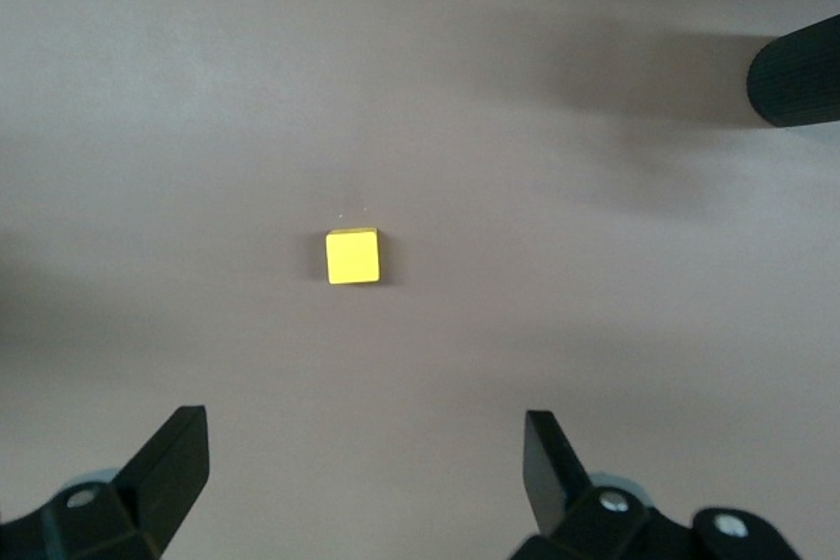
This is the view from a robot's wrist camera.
Prompt: How far left or right should I steer the arm to line up with the block? I need it in cm. Reply in plain English.
Response: Measured sideways from the fingers, the position of the block is 3.9 centimetres left.

Prompt: Along the approach direction, how far must the gripper still advance to reach the block? I need it in cm. Reply in plain English.
Response: In the pointing direction, the distance still to close between the jaws and the block is 37.3 centimetres.

